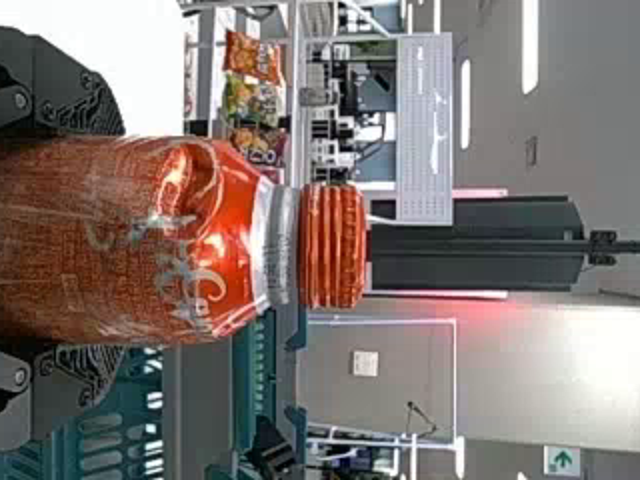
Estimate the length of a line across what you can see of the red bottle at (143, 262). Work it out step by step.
Actual size ≈ 6.4 cm
Edge pixels: (143, 140), (143, 342)
Size in the image = 342 − 140 = 202 px
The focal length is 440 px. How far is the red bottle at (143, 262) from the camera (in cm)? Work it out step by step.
Distance from the camera = focal length × actual size / size in the image = 440 × 6.4 / 202 = 13.9 cm
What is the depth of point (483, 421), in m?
2.152
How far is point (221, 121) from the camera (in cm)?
153.0
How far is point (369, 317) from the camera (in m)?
2.267
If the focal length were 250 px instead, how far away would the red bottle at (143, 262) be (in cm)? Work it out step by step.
Distance from the camera = focal length × actual size / size in the image = 250 × 6.4 / 202 = 7.9 cm
